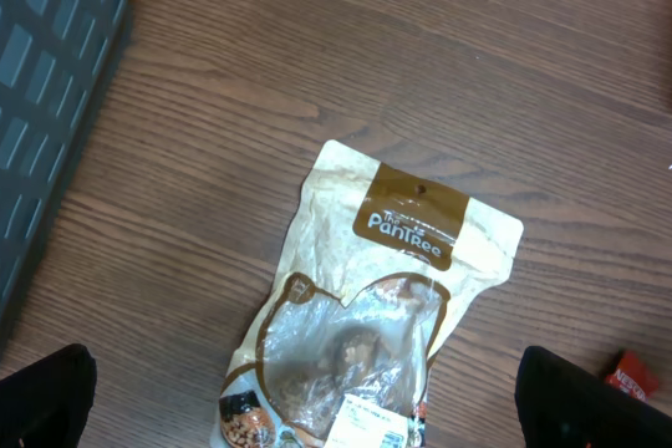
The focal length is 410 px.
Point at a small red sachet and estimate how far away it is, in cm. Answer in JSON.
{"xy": [630, 378], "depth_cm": 29.4}
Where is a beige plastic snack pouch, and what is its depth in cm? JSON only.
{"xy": [397, 247], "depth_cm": 26.8}
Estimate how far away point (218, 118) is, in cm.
30.1
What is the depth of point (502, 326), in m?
0.296
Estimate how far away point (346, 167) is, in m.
0.297
